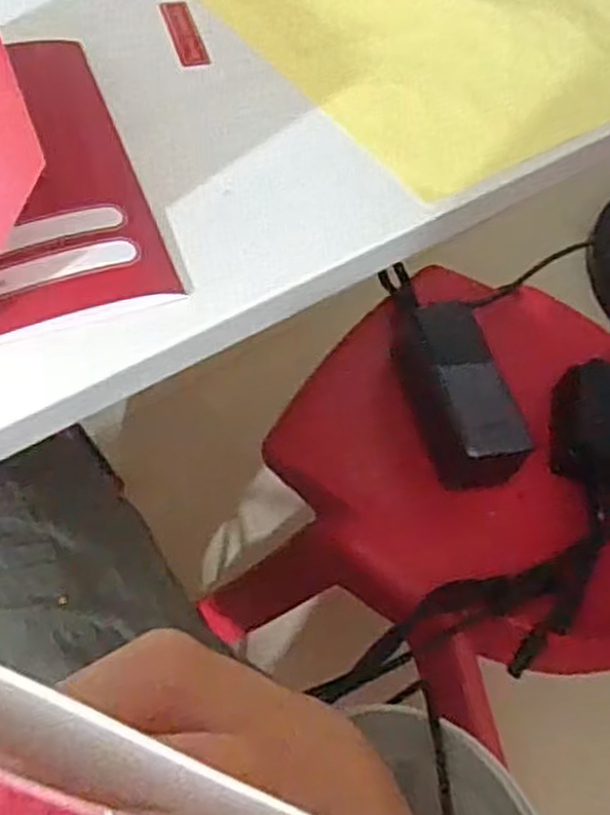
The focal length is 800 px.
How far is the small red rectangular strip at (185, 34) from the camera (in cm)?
40.8
